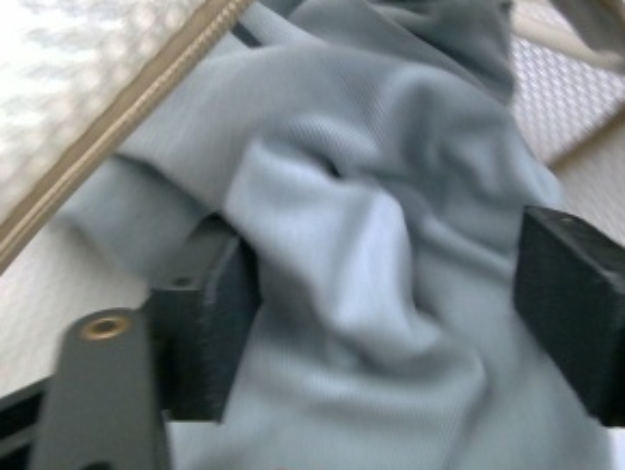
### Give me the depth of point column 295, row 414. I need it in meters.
0.094 meters

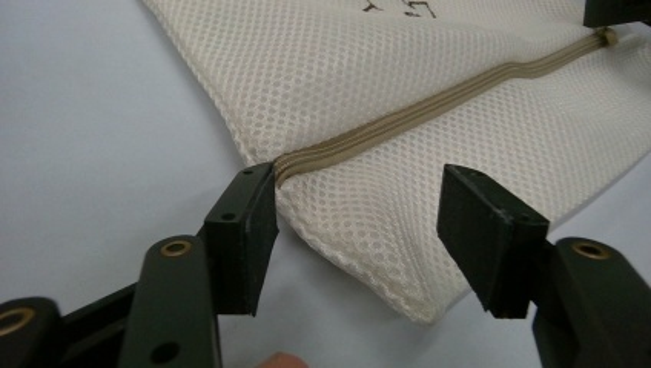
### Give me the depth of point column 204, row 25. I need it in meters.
0.169 meters

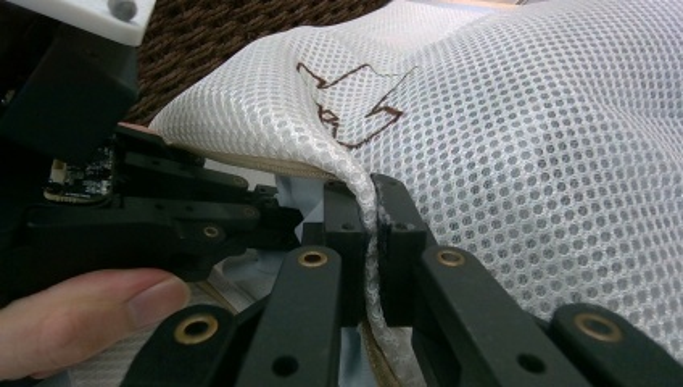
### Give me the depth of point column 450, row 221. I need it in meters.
0.098 meters

